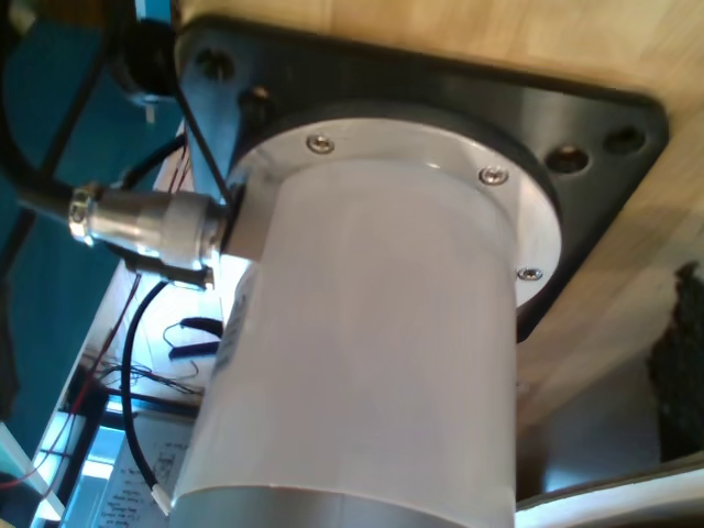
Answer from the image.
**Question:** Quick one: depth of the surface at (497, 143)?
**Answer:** 0.20 meters

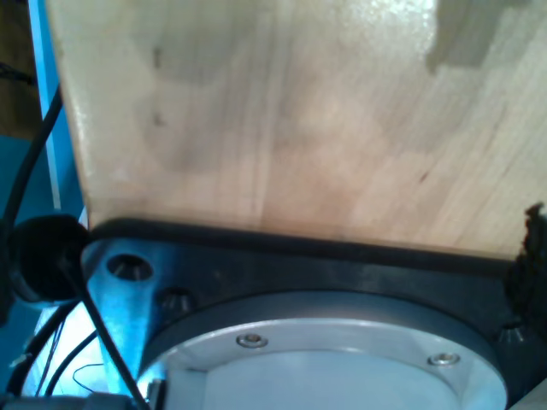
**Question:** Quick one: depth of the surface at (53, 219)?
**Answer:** 0.15 meters

